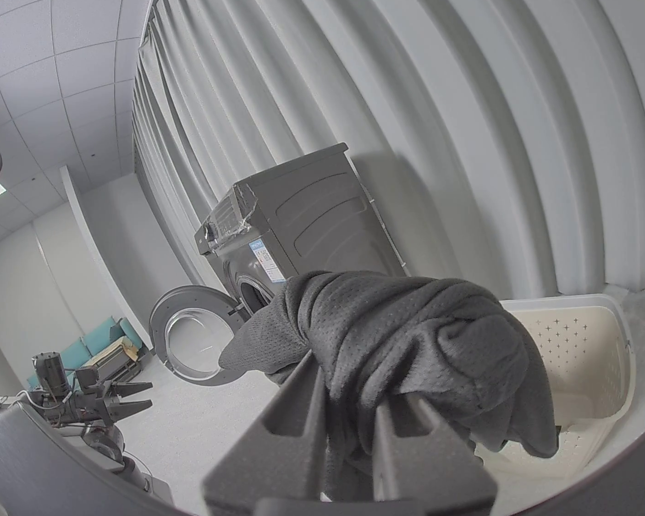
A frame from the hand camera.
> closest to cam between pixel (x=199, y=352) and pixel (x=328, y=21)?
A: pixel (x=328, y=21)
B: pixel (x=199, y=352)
A
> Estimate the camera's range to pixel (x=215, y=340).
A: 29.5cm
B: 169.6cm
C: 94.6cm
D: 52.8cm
C
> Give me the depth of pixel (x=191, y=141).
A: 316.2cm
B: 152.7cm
B
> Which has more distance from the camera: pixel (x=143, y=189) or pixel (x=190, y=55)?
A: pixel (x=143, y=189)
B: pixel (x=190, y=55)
A
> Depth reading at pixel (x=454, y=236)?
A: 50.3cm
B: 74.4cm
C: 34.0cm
B
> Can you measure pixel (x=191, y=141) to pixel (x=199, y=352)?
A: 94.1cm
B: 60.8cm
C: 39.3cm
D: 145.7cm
D
